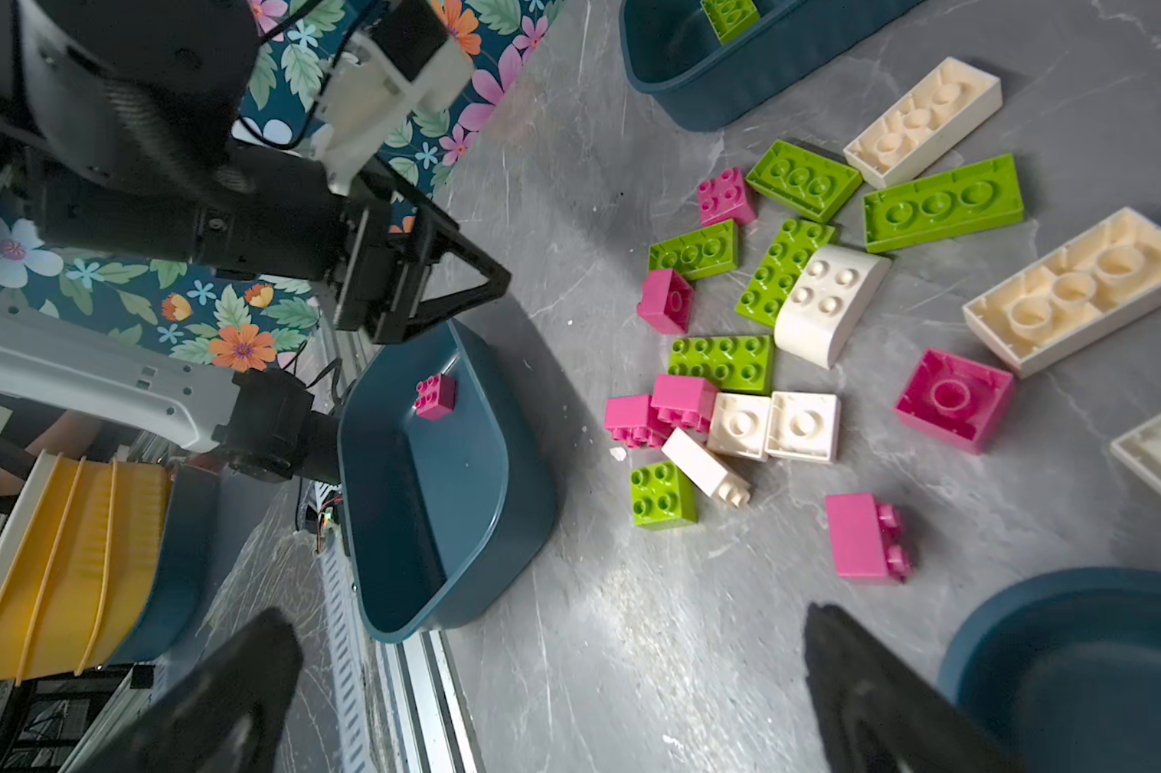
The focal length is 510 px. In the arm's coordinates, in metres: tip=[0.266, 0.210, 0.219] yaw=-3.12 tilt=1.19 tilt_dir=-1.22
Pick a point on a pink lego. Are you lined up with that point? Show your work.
Pink lego: pixel (865, 528)
Going straight down, the gripper lands at: (838, 679)
Error right in the picture ≈ 0.034 m
Error up in the picture ≈ 0.048 m
Picture right, in the arm's axes = (cos(yaw), sin(yaw)) = (cos(-3.12), sin(-3.12)) = (-1.000, -0.022)
Picture up, in the arm's axes = (-sin(yaw), cos(yaw)) = (0.022, -1.000)
Move = error right * picture right + error up * picture up = 0.034 * (-1.000, -0.022) + 0.048 * (0.022, -1.000) = (-0.033, -0.049) m
Target = tip + move = (0.266, 0.210) + (-0.033, -0.049) = (0.233, 0.161) m
Length of the move = sqrt((-0.033)^2 + (-0.049)^2) = 0.059 m
Lined up (within 0.02 m)? 0.059 >= 0.02, so no
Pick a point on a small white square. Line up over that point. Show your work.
Small white square: pixel (804, 413)
Going straight down, the gripper lands at: (838, 679)
Error right in the picture ≈ 0.022 m (measured in the arm's xy plane; from this camera angle, the point appears left of the landing spot)
Error up in the picture ≈ 0.109 m
Picture right, in the arm's axes = (cos(yaw), sin(yaw)) = (cos(-3.12), sin(-3.12)) = (-1.000, -0.022)
Picture up, in the arm's axes = (-sin(yaw), cos(yaw)) = (0.022, -1.000)
Move = error right * picture right + error up * picture up = 0.022 * (-1.000, -0.022) + 0.109 * (0.022, -1.000) = (-0.020, -0.109) m
Target = tip + move = (0.266, 0.210) + (-0.020, -0.109) = (0.246, 0.101) m
Length of the move = sqrt((-0.020)^2 + (-0.109)^2) = 0.111 m
Lined up before the move (within 0.02 m)? 0.111 >= 0.02, so no
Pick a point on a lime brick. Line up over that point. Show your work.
Lime brick: pixel (967, 199)
Going straight down, the gripper lands at: (838, 679)
Error right in the picture ≈ 0.124 m
Error up in the picture ≈ 0.184 m
Picture right, in the arm's axes = (cos(yaw), sin(yaw)) = (cos(-3.12), sin(-3.12)) = (-1.000, -0.022)
Picture up, in the arm's axes = (-sin(yaw), cos(yaw)) = (0.022, -1.000)
Move = error right * picture right + error up * picture up = 0.124 * (-1.000, -0.022) + 0.184 * (0.022, -1.000) = (-0.120, -0.187) m
Target = tip + move = (0.266, 0.210) + (-0.120, -0.187) = (0.146, 0.023) m
Length of the move = sqrt((-0.120)^2 + (-0.187)^2) = 0.222 m
Lined up before the move (within 0.02 m)? 0.222 >= 0.02, so no
